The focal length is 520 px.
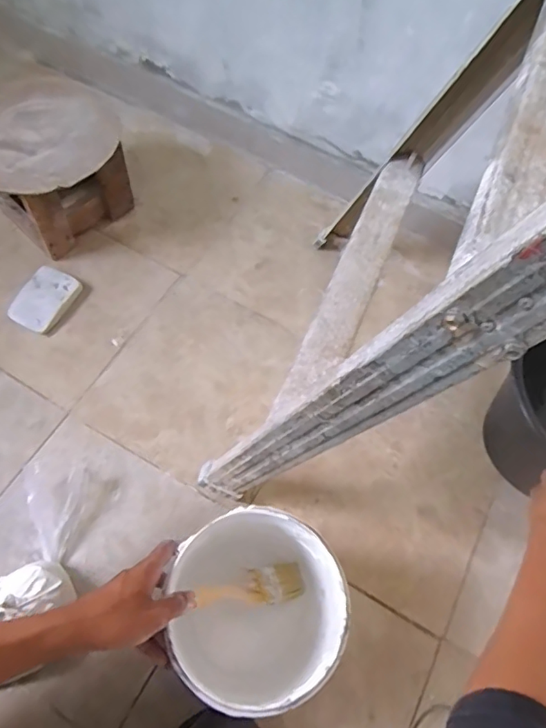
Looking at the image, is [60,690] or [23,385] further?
[23,385]

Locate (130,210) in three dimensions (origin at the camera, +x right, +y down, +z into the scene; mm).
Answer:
(-254, -273, 914)

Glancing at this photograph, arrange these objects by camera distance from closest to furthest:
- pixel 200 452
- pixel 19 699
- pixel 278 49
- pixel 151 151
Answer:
pixel 19 699
pixel 200 452
pixel 278 49
pixel 151 151

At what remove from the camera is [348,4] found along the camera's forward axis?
0.722 m

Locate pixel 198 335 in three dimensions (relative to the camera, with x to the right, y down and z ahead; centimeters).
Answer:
(-12.1, -4.5, 82.6)

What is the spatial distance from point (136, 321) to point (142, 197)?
25.7 centimetres

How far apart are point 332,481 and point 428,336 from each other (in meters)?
0.473

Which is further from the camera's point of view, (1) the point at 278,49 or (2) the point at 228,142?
(2) the point at 228,142

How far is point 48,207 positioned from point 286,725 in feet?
2.511

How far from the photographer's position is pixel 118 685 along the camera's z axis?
1.991 feet

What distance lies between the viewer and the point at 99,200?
0.856m

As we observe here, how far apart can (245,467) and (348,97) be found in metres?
0.608

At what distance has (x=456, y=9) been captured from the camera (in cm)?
65.8

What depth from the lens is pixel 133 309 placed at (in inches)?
32.86

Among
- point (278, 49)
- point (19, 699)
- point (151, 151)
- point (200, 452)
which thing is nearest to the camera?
point (19, 699)

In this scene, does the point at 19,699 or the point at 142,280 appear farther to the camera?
the point at 142,280

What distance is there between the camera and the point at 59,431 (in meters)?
0.736

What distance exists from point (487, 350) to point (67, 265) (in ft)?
2.462

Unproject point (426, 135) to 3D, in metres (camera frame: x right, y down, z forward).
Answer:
(0.197, -0.294, 0.672)

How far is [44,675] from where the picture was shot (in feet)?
2.002

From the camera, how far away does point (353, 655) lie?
0.639 metres

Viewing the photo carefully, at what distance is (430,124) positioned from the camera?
65.8 centimetres

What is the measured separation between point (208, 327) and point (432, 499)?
424 mm
